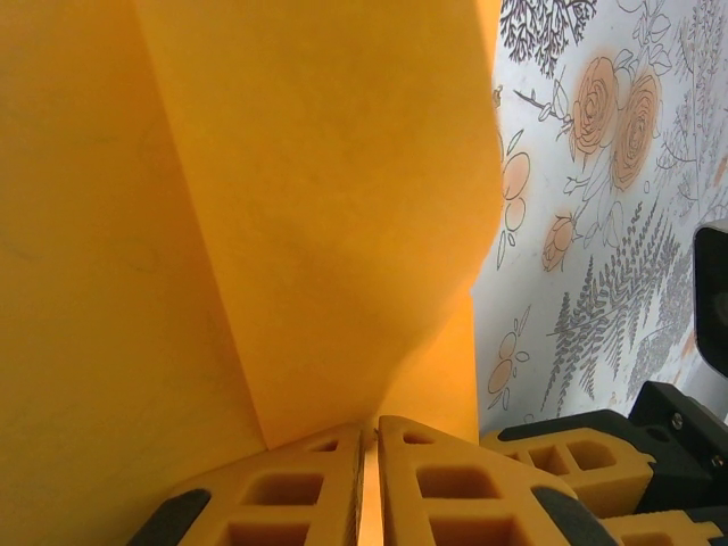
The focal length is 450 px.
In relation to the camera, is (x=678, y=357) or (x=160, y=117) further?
(x=678, y=357)

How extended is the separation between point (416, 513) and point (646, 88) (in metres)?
0.160

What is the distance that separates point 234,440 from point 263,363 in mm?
14

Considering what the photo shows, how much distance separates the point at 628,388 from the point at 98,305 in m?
0.302

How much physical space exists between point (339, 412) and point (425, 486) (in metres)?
0.022

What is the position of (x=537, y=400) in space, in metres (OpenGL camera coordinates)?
(0.066, -0.047, -0.164)

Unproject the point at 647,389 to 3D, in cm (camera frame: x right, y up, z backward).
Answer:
(9.4, -3.8, -14.5)

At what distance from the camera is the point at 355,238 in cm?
7.2

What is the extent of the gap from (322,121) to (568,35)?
0.261ft

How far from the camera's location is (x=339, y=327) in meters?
0.077

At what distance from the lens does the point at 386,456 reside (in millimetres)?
75

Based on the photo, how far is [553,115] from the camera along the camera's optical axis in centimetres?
11.2

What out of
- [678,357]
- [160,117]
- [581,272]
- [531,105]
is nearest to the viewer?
[160,117]

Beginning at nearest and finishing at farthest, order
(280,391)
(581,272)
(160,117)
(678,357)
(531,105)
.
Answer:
(160,117) < (280,391) < (531,105) < (581,272) < (678,357)

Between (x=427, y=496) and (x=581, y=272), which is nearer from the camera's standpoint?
(x=427, y=496)

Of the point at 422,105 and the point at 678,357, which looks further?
the point at 678,357

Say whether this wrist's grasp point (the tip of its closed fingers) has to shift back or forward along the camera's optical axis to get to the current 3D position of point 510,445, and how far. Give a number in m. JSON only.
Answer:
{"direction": "forward", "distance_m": 0.034}

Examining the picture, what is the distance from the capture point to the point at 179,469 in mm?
65

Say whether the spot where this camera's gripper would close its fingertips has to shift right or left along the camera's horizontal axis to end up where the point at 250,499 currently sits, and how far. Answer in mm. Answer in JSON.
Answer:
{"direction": "left", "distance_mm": 18}

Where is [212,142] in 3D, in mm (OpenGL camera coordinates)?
(-18, 16, -53)

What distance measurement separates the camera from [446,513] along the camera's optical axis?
5.8 centimetres

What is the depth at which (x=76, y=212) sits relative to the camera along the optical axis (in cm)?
4.7

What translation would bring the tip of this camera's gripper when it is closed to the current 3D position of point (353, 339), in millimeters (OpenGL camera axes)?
(-3, 23, 14)

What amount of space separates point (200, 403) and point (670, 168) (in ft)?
0.720

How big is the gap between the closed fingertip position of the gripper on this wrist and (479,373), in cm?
4.5

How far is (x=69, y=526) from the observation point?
5.7 centimetres

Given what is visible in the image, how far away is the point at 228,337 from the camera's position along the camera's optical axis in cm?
6.5
